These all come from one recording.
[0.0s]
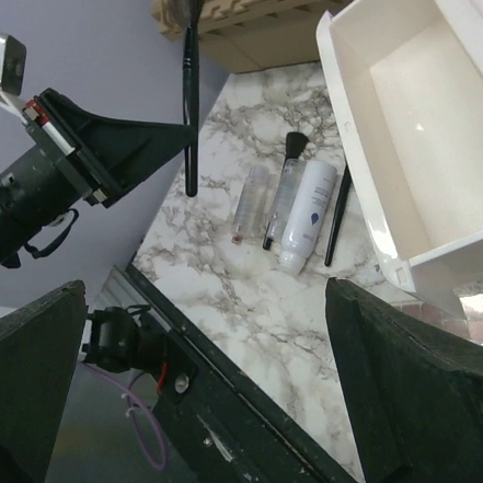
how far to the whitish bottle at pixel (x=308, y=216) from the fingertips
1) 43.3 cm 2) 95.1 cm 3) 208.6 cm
1
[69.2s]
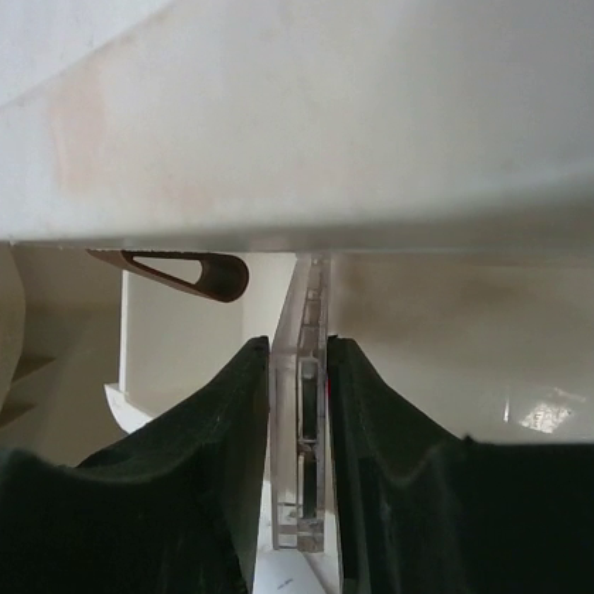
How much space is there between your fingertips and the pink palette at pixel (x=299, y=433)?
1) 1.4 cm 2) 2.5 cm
2
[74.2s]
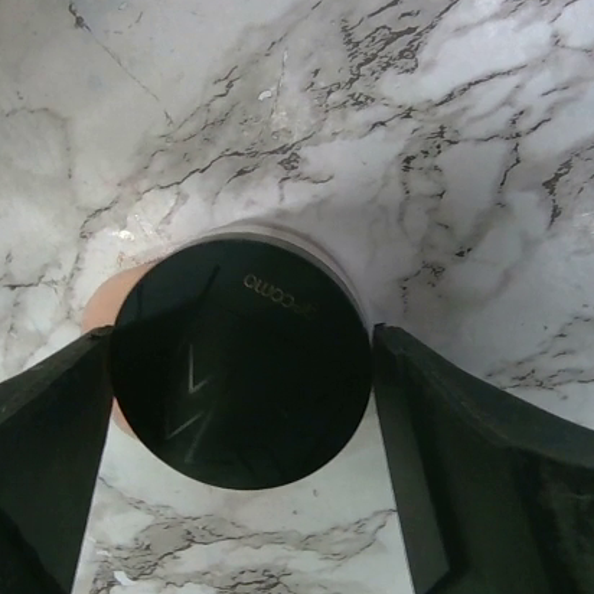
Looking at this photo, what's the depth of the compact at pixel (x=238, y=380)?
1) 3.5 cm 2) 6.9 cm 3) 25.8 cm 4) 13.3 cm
4
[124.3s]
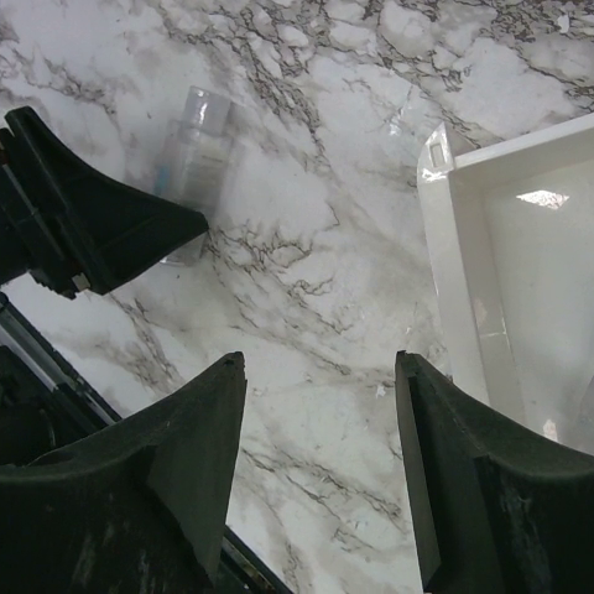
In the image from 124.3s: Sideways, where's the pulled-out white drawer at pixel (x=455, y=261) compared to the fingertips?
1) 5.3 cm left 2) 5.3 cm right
2
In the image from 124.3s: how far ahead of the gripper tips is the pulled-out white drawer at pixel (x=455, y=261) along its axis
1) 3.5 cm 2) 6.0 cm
2
